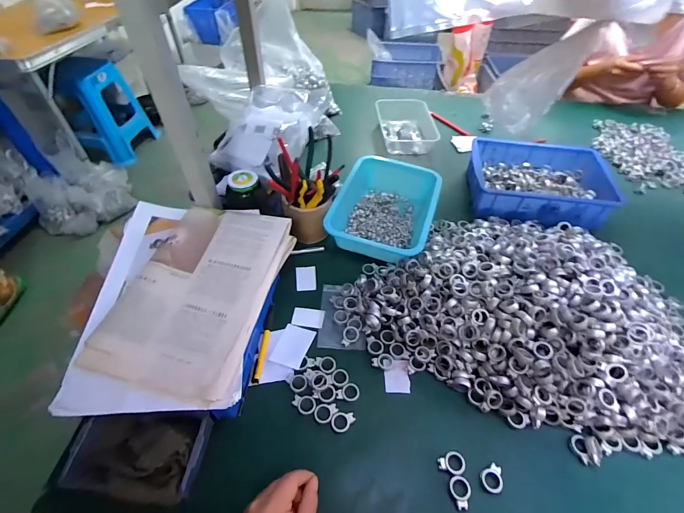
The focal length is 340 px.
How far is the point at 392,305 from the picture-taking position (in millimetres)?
590

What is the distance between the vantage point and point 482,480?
0.432m

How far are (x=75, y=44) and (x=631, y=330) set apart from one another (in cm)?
227.7

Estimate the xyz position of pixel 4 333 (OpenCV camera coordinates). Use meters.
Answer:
(-1.681, 0.383, 1.681)

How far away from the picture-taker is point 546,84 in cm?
37.9

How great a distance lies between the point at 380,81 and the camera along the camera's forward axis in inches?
100.15

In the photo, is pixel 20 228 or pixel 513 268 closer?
pixel 513 268

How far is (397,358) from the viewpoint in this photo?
541 millimetres

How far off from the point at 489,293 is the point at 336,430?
308 mm

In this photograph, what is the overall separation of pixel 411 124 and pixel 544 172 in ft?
1.281

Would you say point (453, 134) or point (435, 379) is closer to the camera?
point (435, 379)

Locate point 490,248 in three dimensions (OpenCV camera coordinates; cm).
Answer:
(25.8, -1.4, 58.6)

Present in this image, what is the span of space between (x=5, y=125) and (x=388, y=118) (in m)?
1.812

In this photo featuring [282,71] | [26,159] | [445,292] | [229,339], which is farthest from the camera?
[26,159]

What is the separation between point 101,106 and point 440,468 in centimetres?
236.2

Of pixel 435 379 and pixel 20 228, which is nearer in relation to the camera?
pixel 435 379

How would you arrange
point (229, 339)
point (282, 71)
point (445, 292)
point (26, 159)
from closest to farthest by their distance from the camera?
point (229, 339)
point (445, 292)
point (282, 71)
point (26, 159)

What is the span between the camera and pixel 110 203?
1843 millimetres

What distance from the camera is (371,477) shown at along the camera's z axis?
436mm

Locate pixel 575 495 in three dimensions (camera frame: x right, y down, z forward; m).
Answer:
(0.301, 0.307, 0.434)

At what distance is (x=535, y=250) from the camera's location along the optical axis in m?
0.571

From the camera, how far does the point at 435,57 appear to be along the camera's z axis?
8.224ft

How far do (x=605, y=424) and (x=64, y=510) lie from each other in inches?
27.21
